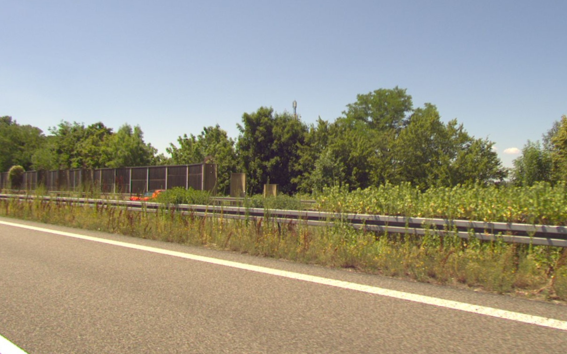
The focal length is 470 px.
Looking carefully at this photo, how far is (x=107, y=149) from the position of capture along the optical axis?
67.6 m

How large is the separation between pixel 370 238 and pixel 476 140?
96.3 ft

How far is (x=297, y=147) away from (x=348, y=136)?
6577 mm

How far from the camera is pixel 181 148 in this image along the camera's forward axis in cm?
5925

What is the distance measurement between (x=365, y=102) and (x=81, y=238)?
117 ft

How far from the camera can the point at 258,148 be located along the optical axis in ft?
151

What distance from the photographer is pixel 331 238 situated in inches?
393

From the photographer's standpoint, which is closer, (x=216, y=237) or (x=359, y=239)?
(x=359, y=239)

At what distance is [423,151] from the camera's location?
3562 cm

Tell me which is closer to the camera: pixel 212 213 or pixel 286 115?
pixel 212 213

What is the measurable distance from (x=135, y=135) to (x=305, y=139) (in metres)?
31.4

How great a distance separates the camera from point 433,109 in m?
42.8

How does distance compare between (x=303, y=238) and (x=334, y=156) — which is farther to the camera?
(x=334, y=156)

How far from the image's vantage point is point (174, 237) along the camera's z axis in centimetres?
1187

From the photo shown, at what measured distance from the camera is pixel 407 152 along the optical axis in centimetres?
3576

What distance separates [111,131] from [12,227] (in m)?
61.2

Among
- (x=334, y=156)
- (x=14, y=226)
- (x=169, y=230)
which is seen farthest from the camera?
(x=334, y=156)

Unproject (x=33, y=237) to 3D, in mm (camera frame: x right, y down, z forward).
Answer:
(-6452, 1526, 12581)

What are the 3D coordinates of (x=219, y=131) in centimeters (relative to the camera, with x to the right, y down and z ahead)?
(-786, -557, 5875)

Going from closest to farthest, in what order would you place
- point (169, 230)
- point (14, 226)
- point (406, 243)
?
point (406, 243) < point (169, 230) < point (14, 226)

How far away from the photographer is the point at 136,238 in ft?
39.5

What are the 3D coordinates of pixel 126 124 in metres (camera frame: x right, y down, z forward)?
(-21.99, -7.14, 67.24)

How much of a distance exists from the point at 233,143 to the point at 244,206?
46.4m
